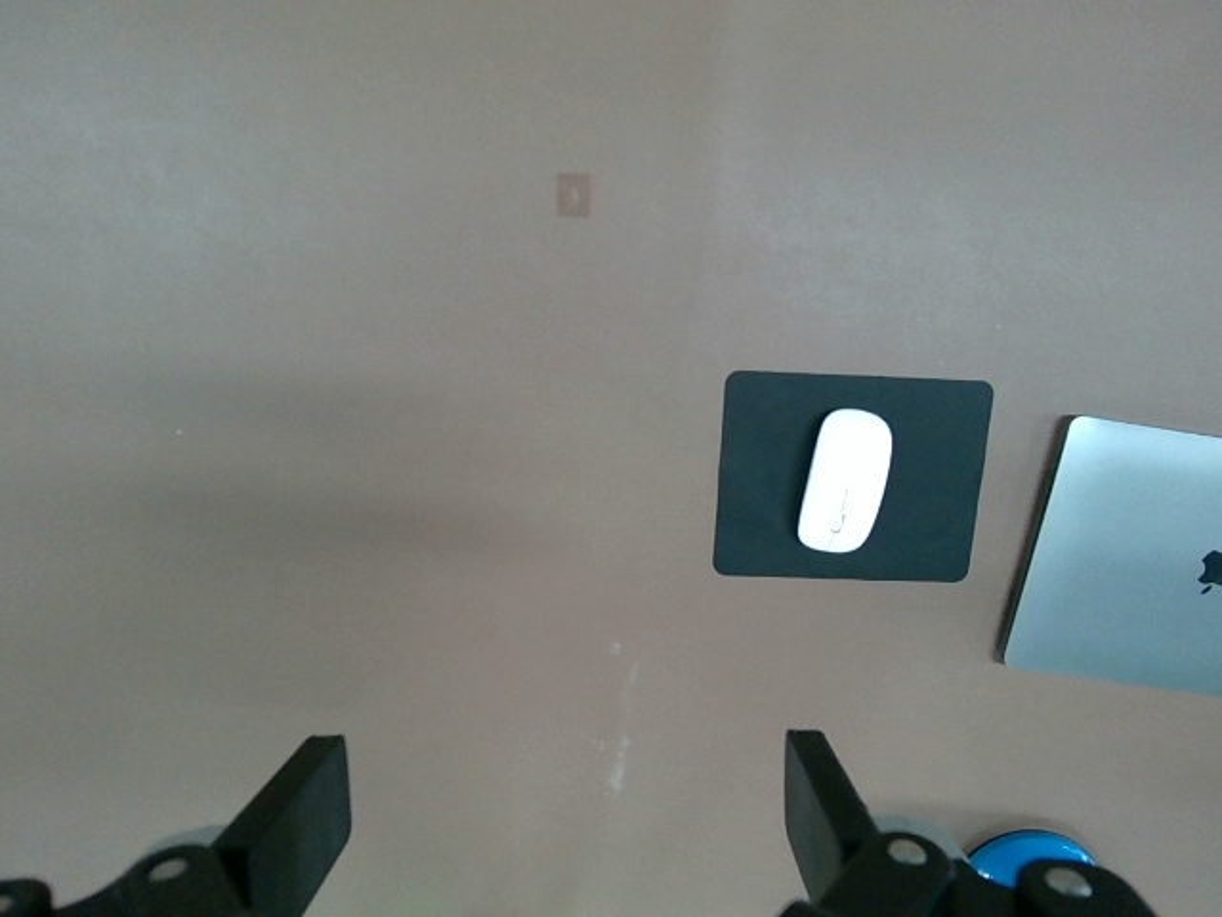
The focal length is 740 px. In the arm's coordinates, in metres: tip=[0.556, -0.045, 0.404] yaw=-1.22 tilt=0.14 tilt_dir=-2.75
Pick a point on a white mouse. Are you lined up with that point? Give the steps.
White mouse: pixel (850, 463)
Going straight down, the gripper lands at: (599, 427)
Error right in the image ≈ 0.188 m
Error up in the image ≈ -0.028 m
Image right, in the arm's axes = (cos(yaw), sin(yaw)) = (cos(-1.22), sin(-1.22)) = (0.344, -0.939)
Image up, in the arm's axes = (-sin(yaw), cos(yaw)) = (0.939, 0.344)
Move = error right × image right + error up × image up = 0.188 × (0.344, -0.939) + (-0.028) × (0.939, 0.344) = (0.038, -0.186) m
Goal = tip + move = (0.556, -0.045) + (0.038, -0.186) = (0.594, -0.231) m
Length of the move = √(0.038² + (-0.186)²) = 0.190 m
Lined up (within 0.02 m)? 0.190 ≥ 0.02, so no
